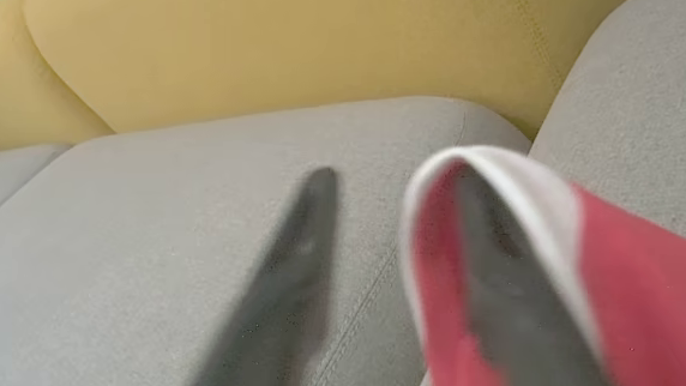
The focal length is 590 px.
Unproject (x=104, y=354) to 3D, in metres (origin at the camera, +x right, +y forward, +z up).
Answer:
(-0.206, 0.542, -0.139)

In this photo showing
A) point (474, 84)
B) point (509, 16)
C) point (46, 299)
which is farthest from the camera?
point (46, 299)

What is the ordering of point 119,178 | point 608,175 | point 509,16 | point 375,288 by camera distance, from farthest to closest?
point 119,178
point 509,16
point 375,288
point 608,175

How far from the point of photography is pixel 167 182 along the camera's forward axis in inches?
30.07

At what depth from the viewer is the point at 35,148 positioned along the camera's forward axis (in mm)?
1560

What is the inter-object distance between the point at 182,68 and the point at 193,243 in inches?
18.12

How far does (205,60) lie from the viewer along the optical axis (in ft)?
2.940

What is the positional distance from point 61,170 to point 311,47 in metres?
0.665

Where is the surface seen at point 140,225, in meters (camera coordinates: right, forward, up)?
(-0.228, 0.696, -0.036)

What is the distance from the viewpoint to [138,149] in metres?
0.982

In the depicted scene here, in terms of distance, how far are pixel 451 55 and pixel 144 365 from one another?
407 mm

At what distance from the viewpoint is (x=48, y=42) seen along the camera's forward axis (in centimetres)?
121.3

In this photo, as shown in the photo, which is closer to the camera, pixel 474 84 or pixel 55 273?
pixel 474 84

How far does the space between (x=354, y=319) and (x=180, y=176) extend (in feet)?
1.283

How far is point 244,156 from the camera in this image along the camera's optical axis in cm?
70.2

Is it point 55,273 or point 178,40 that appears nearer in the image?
point 55,273

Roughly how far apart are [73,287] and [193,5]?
395mm

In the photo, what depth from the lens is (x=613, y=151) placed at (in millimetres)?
353

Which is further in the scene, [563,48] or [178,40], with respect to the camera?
[178,40]

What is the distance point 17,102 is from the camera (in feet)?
5.068

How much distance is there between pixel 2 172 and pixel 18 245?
733 millimetres

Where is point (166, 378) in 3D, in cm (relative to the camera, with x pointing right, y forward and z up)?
(-13.4, 47.4, -14.1)

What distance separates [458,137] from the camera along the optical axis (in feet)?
1.776
